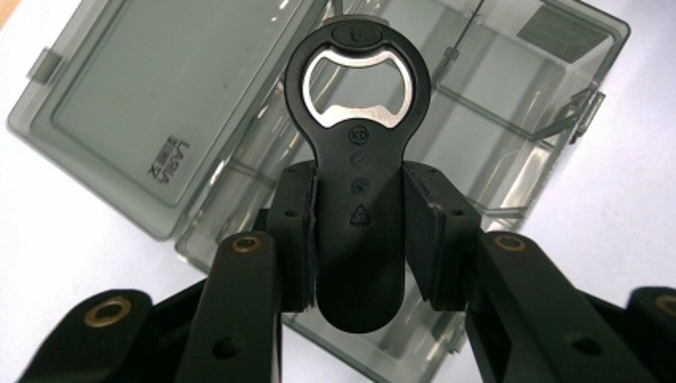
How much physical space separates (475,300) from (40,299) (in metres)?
0.245

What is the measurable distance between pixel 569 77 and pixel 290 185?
0.190 meters

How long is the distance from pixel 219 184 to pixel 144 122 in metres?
0.061

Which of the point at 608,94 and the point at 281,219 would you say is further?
the point at 608,94

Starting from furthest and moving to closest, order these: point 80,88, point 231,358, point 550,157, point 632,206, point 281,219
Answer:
1. point 80,88
2. point 632,206
3. point 550,157
4. point 281,219
5. point 231,358

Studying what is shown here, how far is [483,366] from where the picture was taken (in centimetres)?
6.8

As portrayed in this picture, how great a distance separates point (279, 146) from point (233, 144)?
27 mm

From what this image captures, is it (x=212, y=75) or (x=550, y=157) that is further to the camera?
(x=212, y=75)

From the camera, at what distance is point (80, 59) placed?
21.1cm

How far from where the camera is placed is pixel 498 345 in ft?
0.214

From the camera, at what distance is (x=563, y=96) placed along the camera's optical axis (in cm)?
19.3

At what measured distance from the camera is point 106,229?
0.203 m

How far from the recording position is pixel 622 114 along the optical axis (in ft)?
0.630

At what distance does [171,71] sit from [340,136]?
6.45 inches

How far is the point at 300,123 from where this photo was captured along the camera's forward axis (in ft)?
0.306

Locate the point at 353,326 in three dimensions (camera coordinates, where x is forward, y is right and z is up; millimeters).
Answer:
(93, 5, -37)

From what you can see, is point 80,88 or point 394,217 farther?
point 80,88

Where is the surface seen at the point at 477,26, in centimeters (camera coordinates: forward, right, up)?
(19.9, 8.2, 9.5)

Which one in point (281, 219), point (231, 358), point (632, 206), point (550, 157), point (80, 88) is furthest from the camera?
point (80, 88)

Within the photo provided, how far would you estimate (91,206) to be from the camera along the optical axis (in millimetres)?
205

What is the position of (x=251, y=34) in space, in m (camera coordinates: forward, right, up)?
(0.206, -0.051, 0.094)

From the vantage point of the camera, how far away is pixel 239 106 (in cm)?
20.3

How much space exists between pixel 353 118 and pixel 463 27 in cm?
14.8
